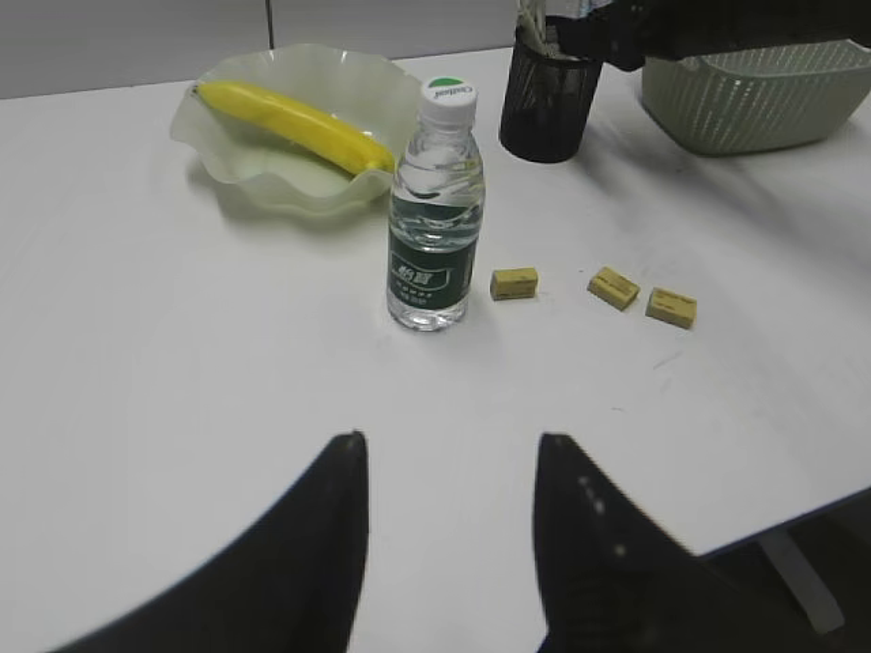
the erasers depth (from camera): 0.494 m
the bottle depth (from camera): 0.392 m
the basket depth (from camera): 0.587 m
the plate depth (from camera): 0.611 m
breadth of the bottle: 0.055 m
